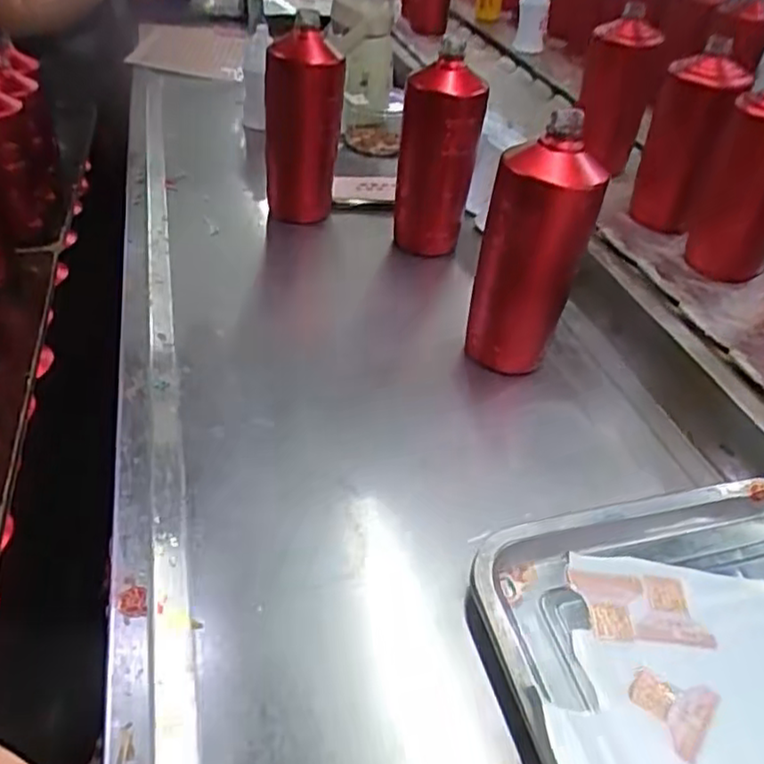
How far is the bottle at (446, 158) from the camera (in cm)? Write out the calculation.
Opposite edges: (452, 34), (430, 256)
Actual size ≈ 24.2 cm
Apparent size = √((452 - 430)² + (256 - 34)²) = 223 px
Focal length ≈ 680 px
Distance from the camera = focal length × actual size / apparent size = 680 × 24.2 / 223 = 73.8 cm
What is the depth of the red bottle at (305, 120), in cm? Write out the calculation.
Opposite edges: (299, 15), (299, 224)
Actual size ≈ 24.0 cm
Apparent size = 224 - 15 = 209 px
Distance from the camera = focal length × actual size / apparent size = 680 × 24.0 / 209 = 78.1 cm
